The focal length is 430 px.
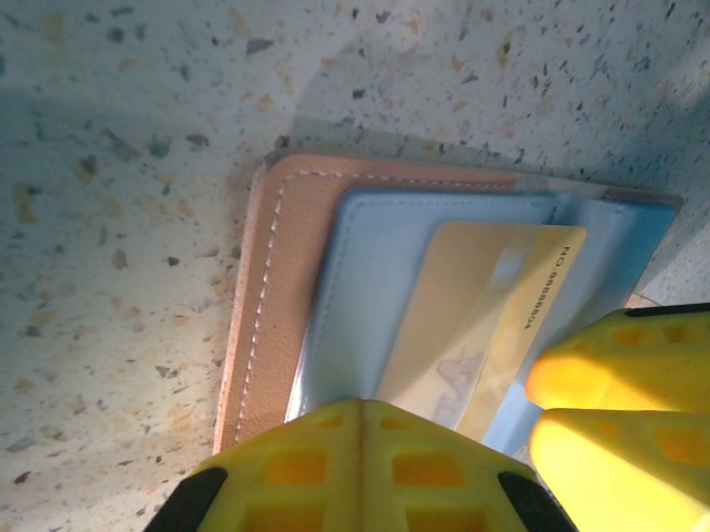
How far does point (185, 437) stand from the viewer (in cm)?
8.2

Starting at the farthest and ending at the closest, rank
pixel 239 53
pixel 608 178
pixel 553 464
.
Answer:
pixel 608 178, pixel 553 464, pixel 239 53

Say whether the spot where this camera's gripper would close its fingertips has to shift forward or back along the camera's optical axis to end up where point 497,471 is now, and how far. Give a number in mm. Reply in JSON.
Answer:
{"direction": "back", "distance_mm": 31}

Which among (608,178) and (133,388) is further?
(608,178)

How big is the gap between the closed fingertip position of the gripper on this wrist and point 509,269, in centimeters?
5.1

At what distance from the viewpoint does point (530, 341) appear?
0.423 feet

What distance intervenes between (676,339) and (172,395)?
0.430 ft

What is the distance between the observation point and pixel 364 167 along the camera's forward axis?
0.232ft

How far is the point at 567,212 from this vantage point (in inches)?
4.36

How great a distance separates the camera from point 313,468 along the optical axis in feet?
0.231

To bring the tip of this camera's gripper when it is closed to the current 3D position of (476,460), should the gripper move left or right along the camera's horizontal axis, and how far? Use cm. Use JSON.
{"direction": "right", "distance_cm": 1.7}

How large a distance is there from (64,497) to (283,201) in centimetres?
6.3

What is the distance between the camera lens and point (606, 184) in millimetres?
126

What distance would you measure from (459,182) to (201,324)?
55mm

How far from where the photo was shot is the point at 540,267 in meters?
0.114

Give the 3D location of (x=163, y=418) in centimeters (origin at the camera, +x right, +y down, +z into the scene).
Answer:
(-3.4, 2.7, 7.7)

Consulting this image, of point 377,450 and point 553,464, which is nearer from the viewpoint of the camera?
point 377,450

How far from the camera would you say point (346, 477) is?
61mm

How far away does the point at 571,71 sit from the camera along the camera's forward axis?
0.306 ft

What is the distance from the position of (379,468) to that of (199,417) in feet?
0.125

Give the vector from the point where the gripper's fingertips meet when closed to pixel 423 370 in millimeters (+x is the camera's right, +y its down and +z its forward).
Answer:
(15, -9, 11)

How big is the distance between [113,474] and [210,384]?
23mm

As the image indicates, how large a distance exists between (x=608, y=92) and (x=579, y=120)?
0.011m

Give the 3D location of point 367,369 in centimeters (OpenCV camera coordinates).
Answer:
(0.3, 2.2, 9.2)

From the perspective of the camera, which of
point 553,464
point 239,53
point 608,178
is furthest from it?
point 608,178

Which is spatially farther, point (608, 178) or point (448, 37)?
point (608, 178)

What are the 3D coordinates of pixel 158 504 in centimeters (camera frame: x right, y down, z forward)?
(-4.0, 4.9, 8.7)
